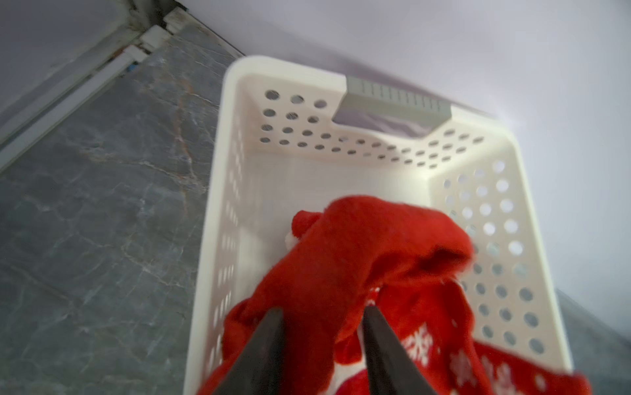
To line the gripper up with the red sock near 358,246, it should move 1.5 centimeters right and 3.4 centimeters up.
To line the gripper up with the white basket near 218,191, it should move 4.3 centimeters left and 4.6 centimeters up.
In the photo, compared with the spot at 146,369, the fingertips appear higher.
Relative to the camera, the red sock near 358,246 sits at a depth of 8.4 centimeters.
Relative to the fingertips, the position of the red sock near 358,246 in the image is higher.
